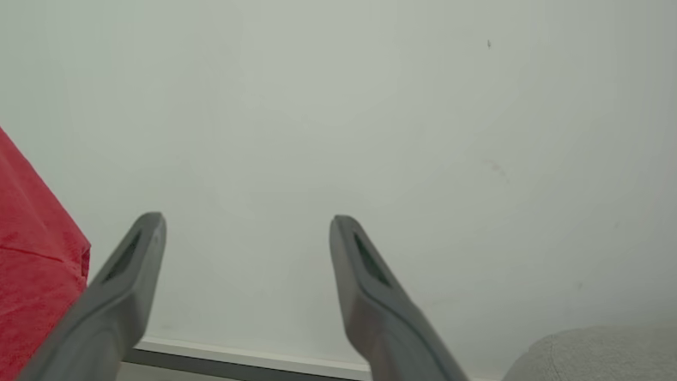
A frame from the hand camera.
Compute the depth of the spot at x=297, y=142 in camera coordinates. Close to 64.3 cm.
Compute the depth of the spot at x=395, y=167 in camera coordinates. Close to 64.3 cm.
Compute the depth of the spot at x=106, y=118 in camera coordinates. Close to 65.6 cm.
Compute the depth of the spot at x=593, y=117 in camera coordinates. Close to 60.0 cm.
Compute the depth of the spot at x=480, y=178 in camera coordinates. Close to 63.8 cm.
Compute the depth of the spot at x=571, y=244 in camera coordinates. Close to 65.7 cm.
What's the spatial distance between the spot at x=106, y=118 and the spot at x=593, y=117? 71.3 cm or so.
